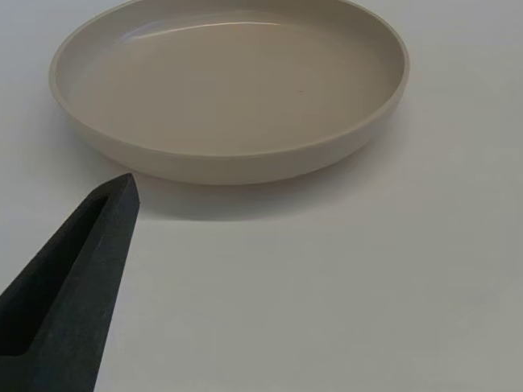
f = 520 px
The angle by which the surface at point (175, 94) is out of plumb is 88°.
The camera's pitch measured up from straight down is 48°.
